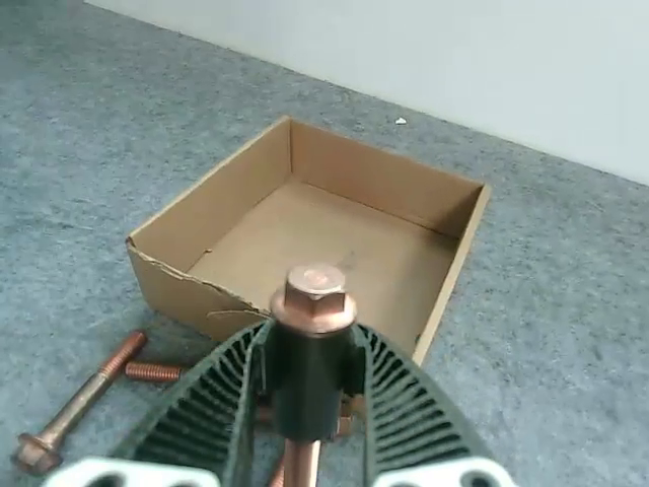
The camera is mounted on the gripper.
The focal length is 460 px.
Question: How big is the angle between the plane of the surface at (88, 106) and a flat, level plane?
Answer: About 0°

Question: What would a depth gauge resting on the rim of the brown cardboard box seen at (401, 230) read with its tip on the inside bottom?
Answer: About 2.0 in

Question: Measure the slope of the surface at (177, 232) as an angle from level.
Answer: About 87°

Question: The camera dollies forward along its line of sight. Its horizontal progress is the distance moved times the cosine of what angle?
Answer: About 44°

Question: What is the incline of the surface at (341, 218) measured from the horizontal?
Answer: About 0°

